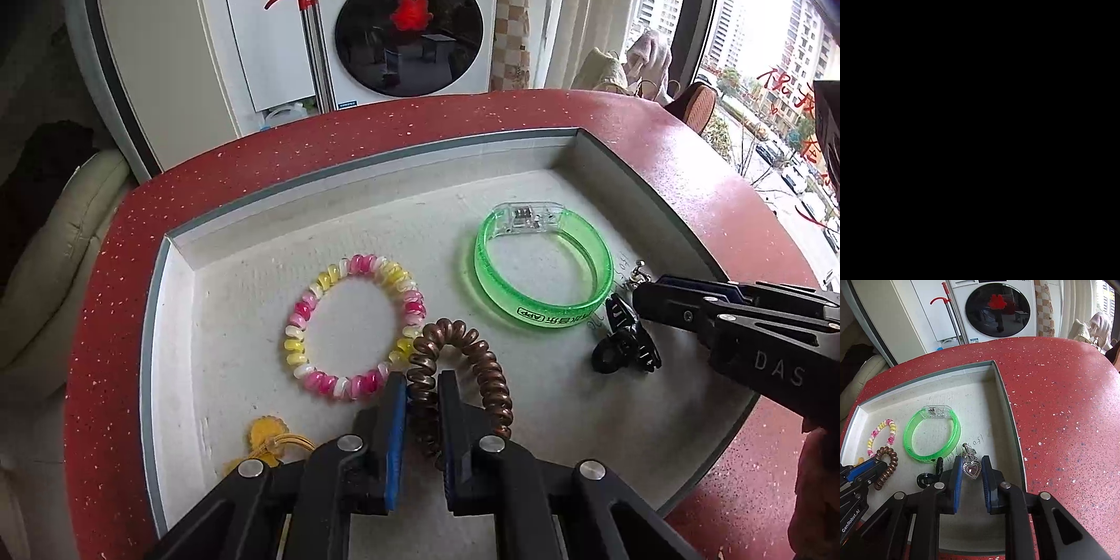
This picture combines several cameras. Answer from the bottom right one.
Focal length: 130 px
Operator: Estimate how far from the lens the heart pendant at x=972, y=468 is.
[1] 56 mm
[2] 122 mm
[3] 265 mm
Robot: [2]
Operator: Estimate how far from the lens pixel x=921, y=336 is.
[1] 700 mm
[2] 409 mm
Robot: [1]
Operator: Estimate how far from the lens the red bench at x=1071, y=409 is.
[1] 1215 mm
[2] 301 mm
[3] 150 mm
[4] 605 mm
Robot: [3]
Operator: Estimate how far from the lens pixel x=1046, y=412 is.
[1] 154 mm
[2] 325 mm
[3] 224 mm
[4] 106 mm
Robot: [1]
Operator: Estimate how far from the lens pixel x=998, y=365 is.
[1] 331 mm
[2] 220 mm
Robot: [2]
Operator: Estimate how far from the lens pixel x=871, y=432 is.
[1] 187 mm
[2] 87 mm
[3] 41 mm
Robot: [1]
